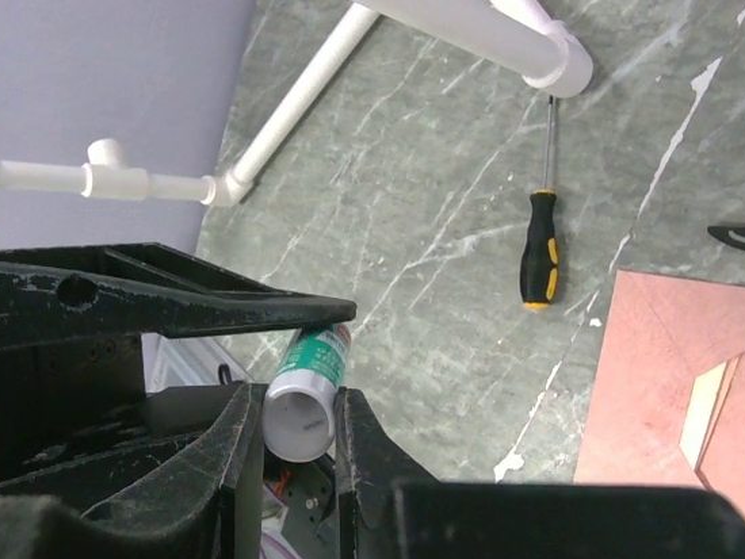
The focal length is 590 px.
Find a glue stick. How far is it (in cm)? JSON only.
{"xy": [309, 375], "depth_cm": 14.3}
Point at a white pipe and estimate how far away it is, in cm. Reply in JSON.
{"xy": [350, 30], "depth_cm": 54.0}
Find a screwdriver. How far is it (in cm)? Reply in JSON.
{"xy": [541, 251], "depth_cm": 41.5}
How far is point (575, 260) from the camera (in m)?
0.419
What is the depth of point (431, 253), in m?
0.511
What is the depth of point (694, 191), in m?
0.362
